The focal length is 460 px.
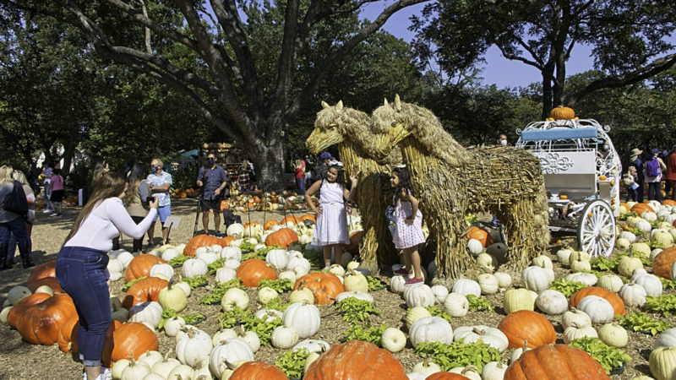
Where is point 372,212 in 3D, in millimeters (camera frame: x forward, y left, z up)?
(6492, -487, -319)

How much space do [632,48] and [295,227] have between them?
19.5m

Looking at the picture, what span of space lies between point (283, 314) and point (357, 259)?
248 centimetres

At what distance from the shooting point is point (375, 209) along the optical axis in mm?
6477

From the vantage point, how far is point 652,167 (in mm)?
13695

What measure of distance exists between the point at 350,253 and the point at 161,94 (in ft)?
65.1

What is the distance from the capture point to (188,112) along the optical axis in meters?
26.0

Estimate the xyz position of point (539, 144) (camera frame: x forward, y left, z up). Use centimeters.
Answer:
(973, -430, 96)

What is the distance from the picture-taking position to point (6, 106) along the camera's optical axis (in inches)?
994

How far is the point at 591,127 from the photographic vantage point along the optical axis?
8375 mm

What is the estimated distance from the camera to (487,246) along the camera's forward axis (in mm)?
7910

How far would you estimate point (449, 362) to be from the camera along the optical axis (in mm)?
3713

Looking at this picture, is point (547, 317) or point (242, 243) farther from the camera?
point (242, 243)

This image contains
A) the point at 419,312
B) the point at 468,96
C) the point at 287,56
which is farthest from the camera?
the point at 468,96

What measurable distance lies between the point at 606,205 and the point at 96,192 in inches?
285

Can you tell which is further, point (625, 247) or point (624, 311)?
point (625, 247)

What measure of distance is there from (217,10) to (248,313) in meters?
13.4

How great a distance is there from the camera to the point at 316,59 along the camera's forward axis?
2797 centimetres

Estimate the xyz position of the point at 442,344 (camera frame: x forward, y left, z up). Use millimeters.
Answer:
(3982, -911, -1346)

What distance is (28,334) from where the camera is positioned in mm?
4973

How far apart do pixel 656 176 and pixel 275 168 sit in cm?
1236

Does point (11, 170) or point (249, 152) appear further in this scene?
point (249, 152)

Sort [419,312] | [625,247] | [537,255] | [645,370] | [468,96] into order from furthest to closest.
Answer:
1. [468,96]
2. [625,247]
3. [537,255]
4. [419,312]
5. [645,370]
